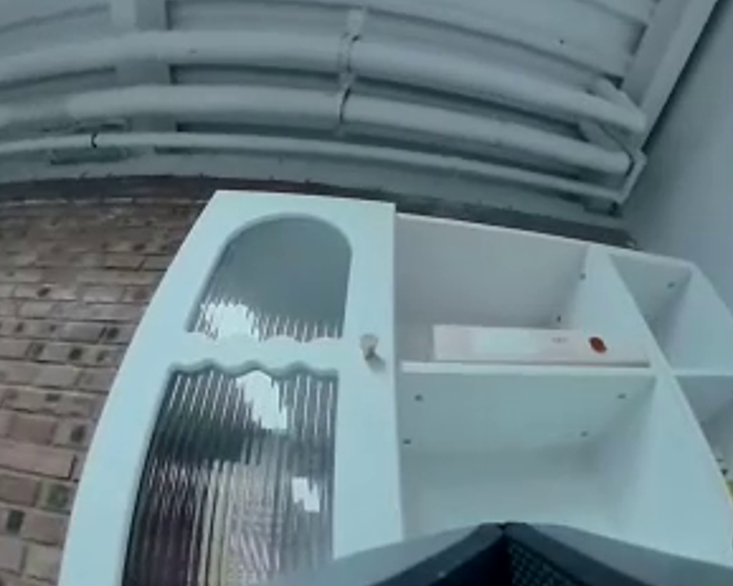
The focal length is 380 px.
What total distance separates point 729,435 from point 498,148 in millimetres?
1081

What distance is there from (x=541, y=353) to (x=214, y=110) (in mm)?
1161

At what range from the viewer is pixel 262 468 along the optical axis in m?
0.347

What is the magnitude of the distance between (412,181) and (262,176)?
512 millimetres

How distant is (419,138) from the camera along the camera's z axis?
1207 mm

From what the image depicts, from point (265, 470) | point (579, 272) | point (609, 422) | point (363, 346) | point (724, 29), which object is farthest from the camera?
point (724, 29)

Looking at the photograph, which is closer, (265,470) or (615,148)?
(265,470)

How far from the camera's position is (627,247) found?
4.141ft

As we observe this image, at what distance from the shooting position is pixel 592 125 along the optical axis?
1.305 m

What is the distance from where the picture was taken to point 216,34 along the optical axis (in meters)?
1.024

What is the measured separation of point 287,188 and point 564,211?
103.2 cm

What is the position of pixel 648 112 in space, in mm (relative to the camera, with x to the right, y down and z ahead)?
(1012, -739, 1145)

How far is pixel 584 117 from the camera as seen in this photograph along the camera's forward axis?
104.8 cm

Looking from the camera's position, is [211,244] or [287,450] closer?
[287,450]

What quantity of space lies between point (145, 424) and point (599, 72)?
1.781m

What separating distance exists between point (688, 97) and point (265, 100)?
4.779 ft

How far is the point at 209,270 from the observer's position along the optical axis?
516 millimetres

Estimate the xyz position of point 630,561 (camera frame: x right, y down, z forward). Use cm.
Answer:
(5.6, 6.1, 5.9)

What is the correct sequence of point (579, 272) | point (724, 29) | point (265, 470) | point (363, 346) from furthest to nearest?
1. point (724, 29)
2. point (579, 272)
3. point (363, 346)
4. point (265, 470)

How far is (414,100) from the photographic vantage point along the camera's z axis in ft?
4.123

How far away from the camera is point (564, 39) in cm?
121.4

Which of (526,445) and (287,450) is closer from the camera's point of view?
(287,450)

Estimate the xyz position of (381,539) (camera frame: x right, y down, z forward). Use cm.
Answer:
(0.2, 20.2, 28.3)
